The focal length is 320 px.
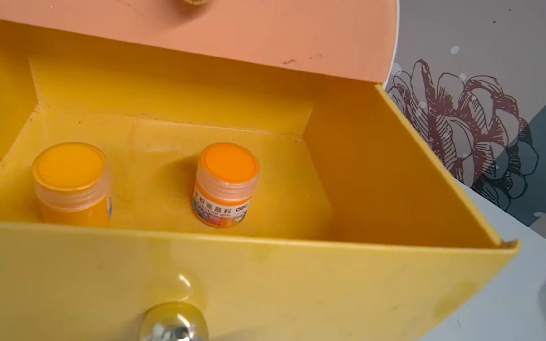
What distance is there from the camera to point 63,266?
3.17 inches

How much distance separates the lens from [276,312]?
113 mm

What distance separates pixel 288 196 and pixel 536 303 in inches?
12.09

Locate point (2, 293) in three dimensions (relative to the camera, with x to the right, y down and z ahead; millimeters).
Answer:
(-80, 34, 83)

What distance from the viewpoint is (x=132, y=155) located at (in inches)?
8.03

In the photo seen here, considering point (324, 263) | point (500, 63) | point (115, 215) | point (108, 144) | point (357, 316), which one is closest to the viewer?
point (324, 263)

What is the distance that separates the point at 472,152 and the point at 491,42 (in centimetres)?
14.6

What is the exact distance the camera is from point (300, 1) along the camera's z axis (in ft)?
0.506

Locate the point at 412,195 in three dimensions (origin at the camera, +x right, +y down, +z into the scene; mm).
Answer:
(62, 12, 160)

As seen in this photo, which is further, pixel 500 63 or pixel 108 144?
pixel 500 63

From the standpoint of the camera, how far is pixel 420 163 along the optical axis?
158mm

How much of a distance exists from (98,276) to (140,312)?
2.2cm

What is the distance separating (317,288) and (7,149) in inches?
7.44

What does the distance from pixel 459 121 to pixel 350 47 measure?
1.469 feet

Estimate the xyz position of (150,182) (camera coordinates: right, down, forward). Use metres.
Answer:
(-0.077, 0.007, 0.193)

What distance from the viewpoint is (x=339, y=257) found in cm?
9.9

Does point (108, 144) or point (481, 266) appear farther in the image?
point (108, 144)

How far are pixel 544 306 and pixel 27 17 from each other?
0.481 meters

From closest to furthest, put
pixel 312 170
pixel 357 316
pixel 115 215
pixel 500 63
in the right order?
1. pixel 357 316
2. pixel 115 215
3. pixel 312 170
4. pixel 500 63

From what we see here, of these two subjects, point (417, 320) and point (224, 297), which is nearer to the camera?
point (224, 297)

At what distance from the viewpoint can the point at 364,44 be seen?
173 millimetres

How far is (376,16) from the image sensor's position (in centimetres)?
16.7

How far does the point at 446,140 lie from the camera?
22.40 inches
